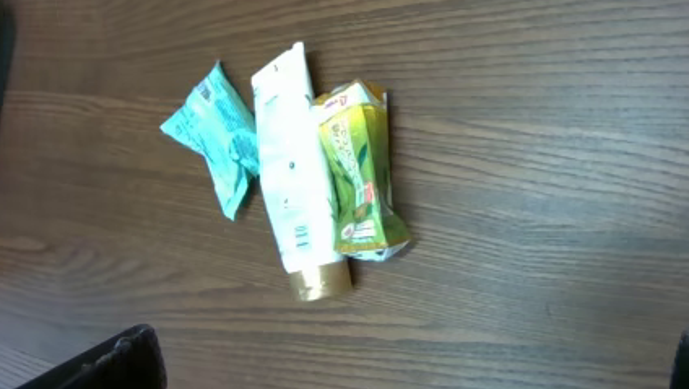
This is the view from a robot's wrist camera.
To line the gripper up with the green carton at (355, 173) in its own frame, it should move 47 millimetres to the left and 104 millimetres down.
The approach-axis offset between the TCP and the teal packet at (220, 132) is 365 millimetres.
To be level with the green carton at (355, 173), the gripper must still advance 291 millimetres.
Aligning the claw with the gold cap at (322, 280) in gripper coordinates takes 73 millimetres to the left and 182 millimetres down.
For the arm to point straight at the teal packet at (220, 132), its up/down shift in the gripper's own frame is 100 millimetres down.
